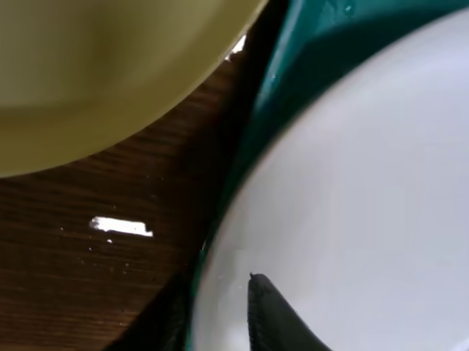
Q1. Homework: in the wrist camera image, how far above or below the gripper axis is the white plate at (395, 185)? No need to be exact. Reply in plain English.
A1. You need 14 millimeters up.

Q2. How deep is the white plate at (395, 185) relative to the fingertips, in the gripper's pointing direction? No need to be exact. Reply in plain English.
A2. Close to 40 millimeters.

Q3. how far sideways is the white plate at (395, 185) from the tool tip
No need to be exact. Reply in plain English.
A3. 70 millimeters right, approximately.

